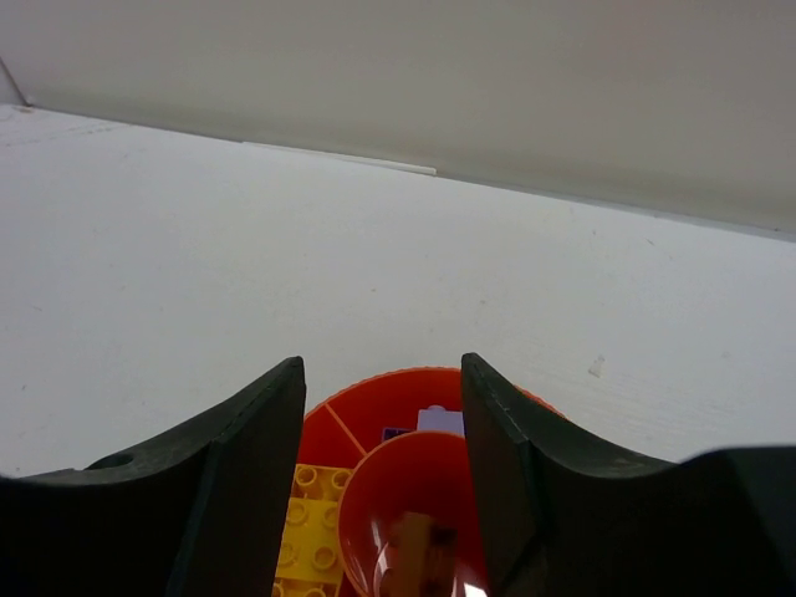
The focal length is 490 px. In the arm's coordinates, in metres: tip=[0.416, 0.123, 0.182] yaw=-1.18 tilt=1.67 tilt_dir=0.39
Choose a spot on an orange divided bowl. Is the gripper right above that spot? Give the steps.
Orange divided bowl: pixel (418, 472)
Where the gripper would land: (392, 427)
Offset right in the picture ≈ 0.008 m
Offset up in the picture ≈ -0.009 m
Picture right, in the arm's axes = (cos(yaw), sin(yaw)) = (cos(-1.18), sin(-1.18)) = (0.381, -0.925)
Picture up, in the arm's axes = (-sin(yaw), cos(yaw)) = (0.925, 0.381)
Move = offset right × picture right + offset up × picture up = 0.008 × (0.381, -0.925) + (-0.009) × (0.925, 0.381) = (-0.005, -0.011) m
Target = tip + move = (0.416, 0.123) + (-0.005, -0.011) = (0.411, 0.112) m
Distance to move = √((-0.005)² + (-0.011)²) = 0.012 m
Lined up (within 0.02 m)? 0.012 < 0.02, so yes
